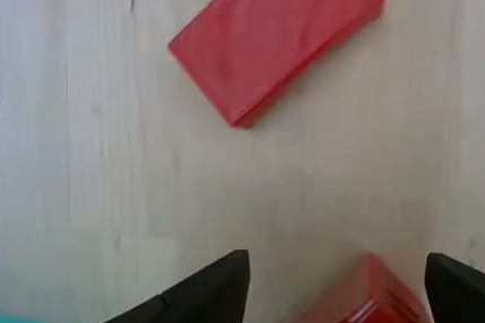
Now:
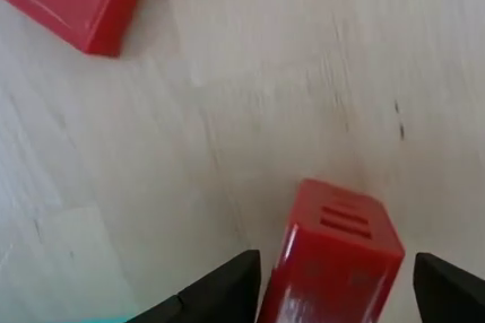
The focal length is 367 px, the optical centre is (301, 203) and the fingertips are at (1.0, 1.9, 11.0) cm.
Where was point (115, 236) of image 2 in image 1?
[183, 269]
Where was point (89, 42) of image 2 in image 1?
[237, 118]
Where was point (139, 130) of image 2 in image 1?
[242, 189]
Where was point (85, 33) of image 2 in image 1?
[238, 112]
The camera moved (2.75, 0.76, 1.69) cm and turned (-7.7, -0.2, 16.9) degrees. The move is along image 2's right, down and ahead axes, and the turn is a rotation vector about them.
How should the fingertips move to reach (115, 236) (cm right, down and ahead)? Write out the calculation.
In image 1: (183, 269)
Lens distortion: small
Corrected for the turn = (183, 269) rotated by (7.7, 0.2, -16.9) degrees = (203, 250)
Shift in x = 203 − 115 = 88 px
Pixels from centre = 203 − 301 = -98 px
Depth = (focal length × move right − pixels from centre × move ahead) ÷ shift = (367 × 2.75 − (-98) × 1.69) ÷ 88 = (1009.25 − (-165.62)) ÷ 88 = 1174.87 ÷ 88 = 13.4 cm
Right of the camera = (x − centre x) × depth ÷ focal length = (115 − 301) × 13.4 ÷ 367 = -6.8 cm
Down from the camera = (y − centre y) × depth ÷ focal length = (236 − 203) × 13.4 ÷ 367 = 1.2 cm
Offset = (right, down, depth) − fingertips = (-6.8, 1.2, 13.4) − (1.0, 1.9, 11.0) = (-7.8, -0.7, 2.4) cm
Between the fingers? no
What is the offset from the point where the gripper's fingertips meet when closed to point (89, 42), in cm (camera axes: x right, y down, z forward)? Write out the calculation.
In image 1: (237, 118)
Lens distortion: small
Corrected for the turn = (237, 118) rotated by (7.7, 0.2, -16.9) degrees = (206, 88)
Shift in x = 206 − 89 = 117 px
Pixels from centre = 206 − 301 = -95 px
Depth = (focal length × move right − pixels from centre × move ahead) ÷ shift = (367 × 2.75 − (-95) × 1.69) ÷ 117 = (1009.25 − (-160.55)) ÷ 117 = 1169.8 ÷ 117 = 10.0 cm
Right of the camera = (x − centre x) × depth ÷ focal length = (89 − 301) × 10.0 ÷ 367 = -5.8 cm
Down from the camera = (y − centre y) × depth ÷ focal length = (42 − 203) × 10.0 ÷ 367 = -4.4 cm
Offset = (right, down, depth) − fingertips = (-5.8, -4.4, 10.0) − (1.0, 1.9, 11.0) = (-6.8, -6.3, -1.0) cm
Between the fingers? no
